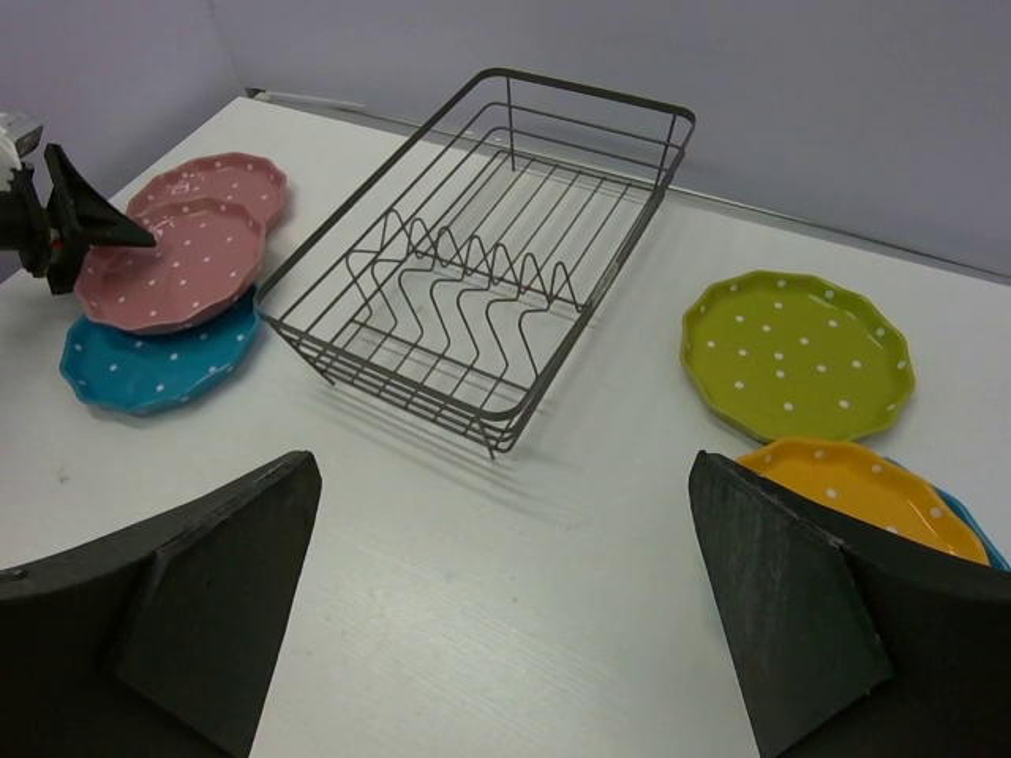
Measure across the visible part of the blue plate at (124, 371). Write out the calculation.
Physical size ≈ 18.1 cm
Edge pixels: (64, 374), (251, 342)
Size in pixels = √((251 - 64)² + (374 - 342)²) = 190 px
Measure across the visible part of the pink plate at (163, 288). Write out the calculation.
Physical size ≈ 19.4 cm
Edge pixels: (85, 311), (261, 223)
Size in pixels = √((261 - 85)² + (311 - 223)²) = 197 px
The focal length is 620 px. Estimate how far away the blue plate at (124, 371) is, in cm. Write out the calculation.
Depth = focal length × physical size / size in pixels = 620 × 18.1 / 190 = 59.1 cm
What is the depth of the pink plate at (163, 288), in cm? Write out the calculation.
Depth = focal length × physical size / size in pixels = 620 × 19.4 / 197 = 61.1 cm
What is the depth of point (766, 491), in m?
0.110
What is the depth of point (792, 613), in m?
0.095
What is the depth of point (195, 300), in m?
0.623
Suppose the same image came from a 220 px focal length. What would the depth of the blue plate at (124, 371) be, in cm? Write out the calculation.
Depth = focal length × physical size / size in pixels = 220 × 18.1 / 190 = 21.0 cm
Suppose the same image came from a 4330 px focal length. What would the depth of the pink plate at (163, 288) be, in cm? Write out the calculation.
Depth = focal length × physical size / size in pixels = 4330 × 19.4 / 197 = 426.4 cm
